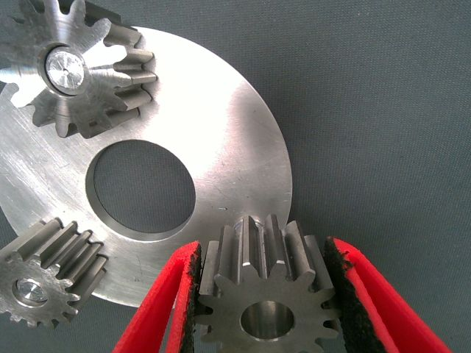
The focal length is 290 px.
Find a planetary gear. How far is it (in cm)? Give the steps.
Pixel: (267, 288)
Edges: (201, 284), (331, 284)
Apparent size = 331 − 201 = 130 px
Real size ≈ 3.5 cm
Distance = focal length × real size / apparent size = 290 × 3.5 / 130 = 7.8 cm
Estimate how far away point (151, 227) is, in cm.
14.0
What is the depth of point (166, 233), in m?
0.139
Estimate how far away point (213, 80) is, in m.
0.109
